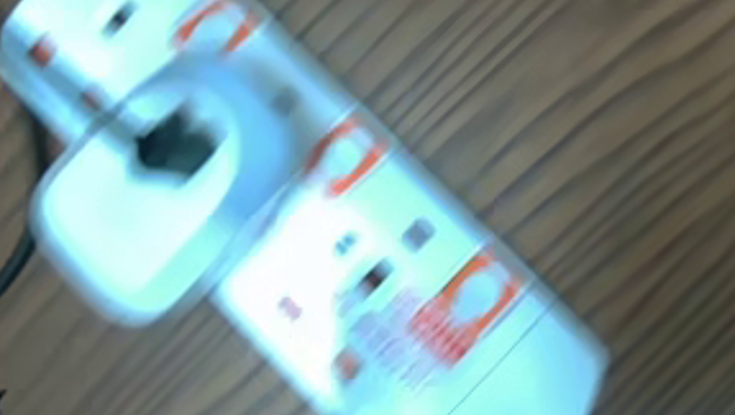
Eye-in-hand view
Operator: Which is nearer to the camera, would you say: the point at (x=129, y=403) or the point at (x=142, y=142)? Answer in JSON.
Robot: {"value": "point at (x=142, y=142)"}
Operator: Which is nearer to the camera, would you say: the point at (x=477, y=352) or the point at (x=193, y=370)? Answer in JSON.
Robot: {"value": "point at (x=477, y=352)"}
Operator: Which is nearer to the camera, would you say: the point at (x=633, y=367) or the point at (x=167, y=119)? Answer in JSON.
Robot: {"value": "point at (x=167, y=119)"}
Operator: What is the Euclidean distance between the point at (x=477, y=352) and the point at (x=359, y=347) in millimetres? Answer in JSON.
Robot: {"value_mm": 32}
